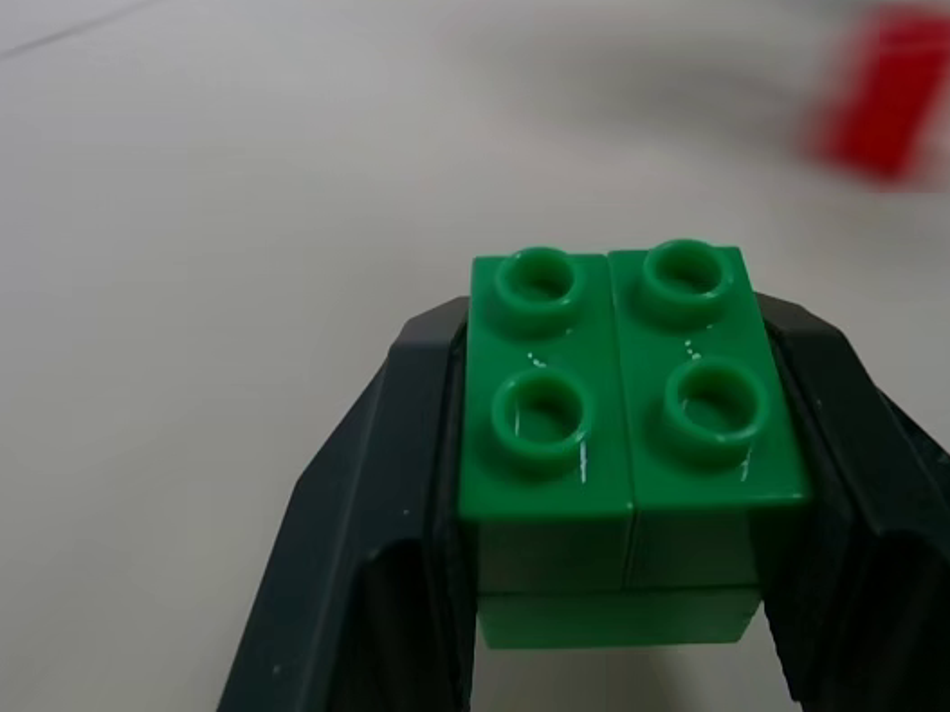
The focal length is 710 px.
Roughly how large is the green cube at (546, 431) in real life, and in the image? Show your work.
True size ≈ 3.6 cm
Edge pixels: (546, 249), (546, 593)
Size in the image = 593 − 249 = 344 px
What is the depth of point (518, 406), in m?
0.067
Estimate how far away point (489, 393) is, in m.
0.070
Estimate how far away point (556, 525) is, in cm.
6.3
